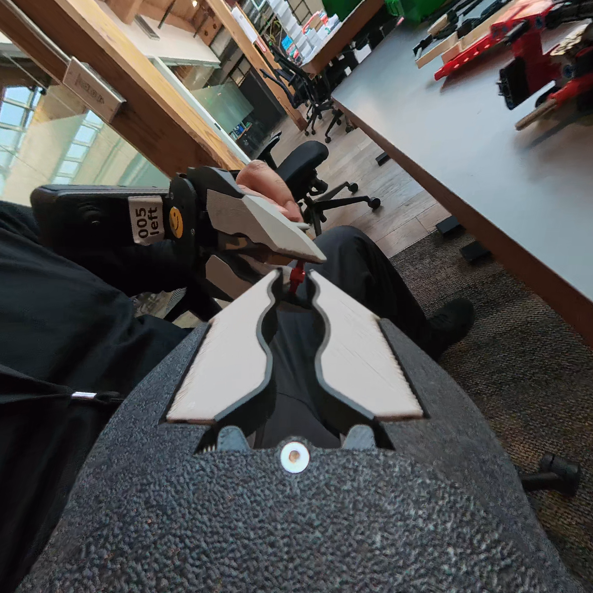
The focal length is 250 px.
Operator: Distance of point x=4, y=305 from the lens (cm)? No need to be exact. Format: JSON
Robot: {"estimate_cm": 22}
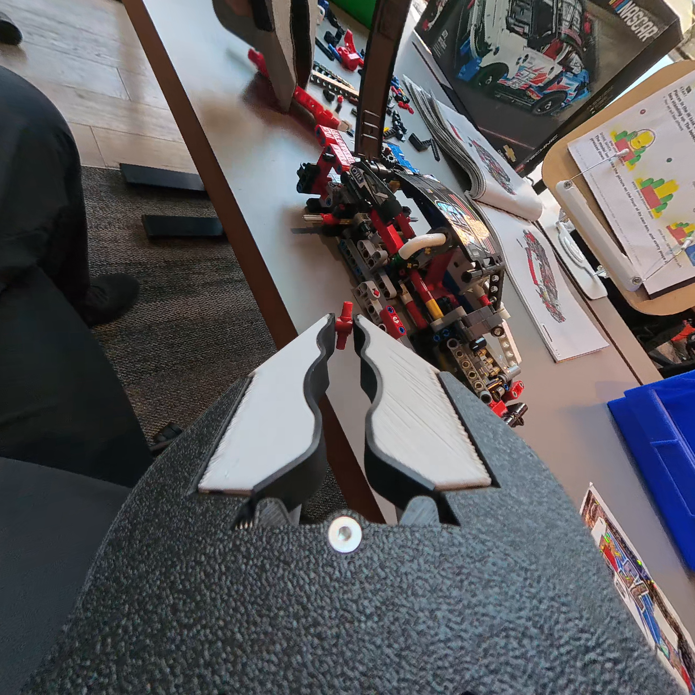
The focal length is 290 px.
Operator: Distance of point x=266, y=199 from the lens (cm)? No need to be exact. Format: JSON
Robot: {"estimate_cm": 21}
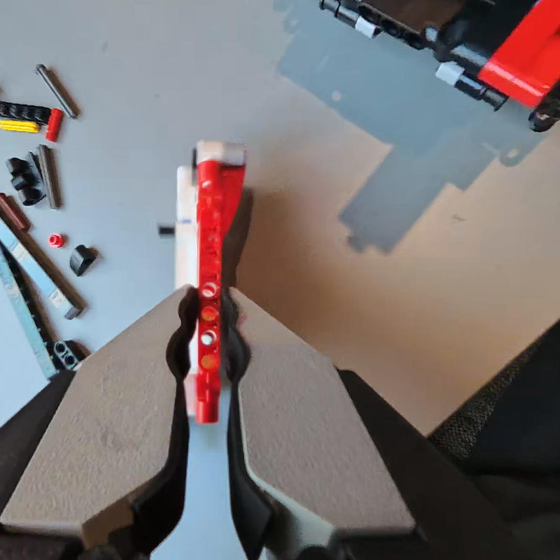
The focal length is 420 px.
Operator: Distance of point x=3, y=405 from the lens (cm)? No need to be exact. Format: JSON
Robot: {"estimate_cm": 20}
